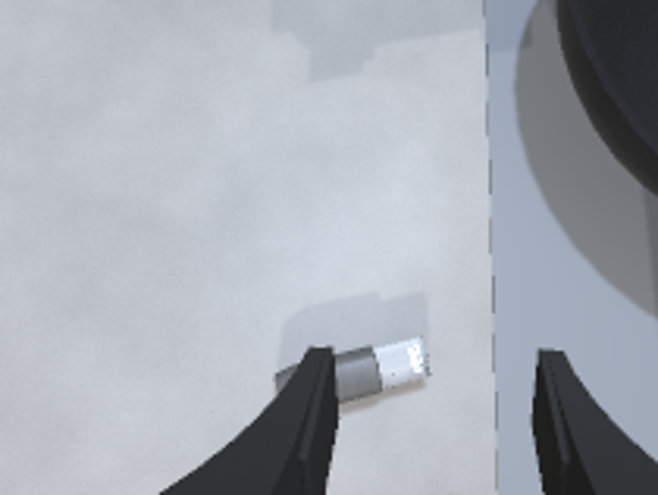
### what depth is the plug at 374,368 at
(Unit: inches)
Estimated at 7.2 in.

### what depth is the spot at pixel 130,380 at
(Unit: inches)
Estimated at 7.7 in.

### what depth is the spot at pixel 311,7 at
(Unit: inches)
Estimated at 9.0 in.

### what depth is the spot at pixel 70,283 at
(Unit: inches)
Estimated at 7.9 in.

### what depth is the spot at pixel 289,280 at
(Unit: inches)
Estimated at 8.0 in.

